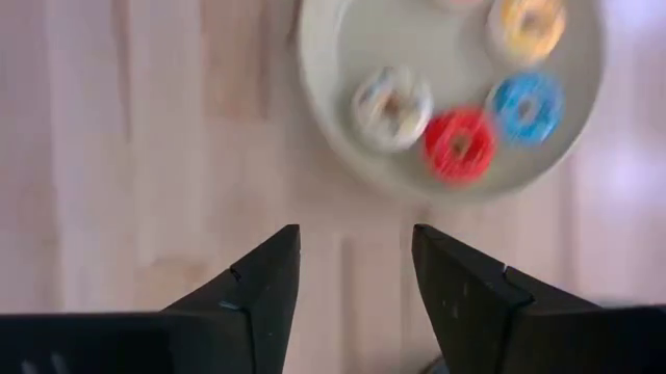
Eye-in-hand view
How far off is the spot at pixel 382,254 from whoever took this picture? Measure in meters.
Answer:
0.237
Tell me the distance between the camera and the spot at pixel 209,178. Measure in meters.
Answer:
0.222
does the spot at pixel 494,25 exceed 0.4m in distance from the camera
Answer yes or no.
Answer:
No
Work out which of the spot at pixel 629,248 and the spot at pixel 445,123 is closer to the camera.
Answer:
spot at pixel 445,123
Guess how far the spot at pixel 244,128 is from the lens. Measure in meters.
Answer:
0.224
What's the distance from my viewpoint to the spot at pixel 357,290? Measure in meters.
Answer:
0.236
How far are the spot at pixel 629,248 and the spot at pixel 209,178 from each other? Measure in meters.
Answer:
0.317
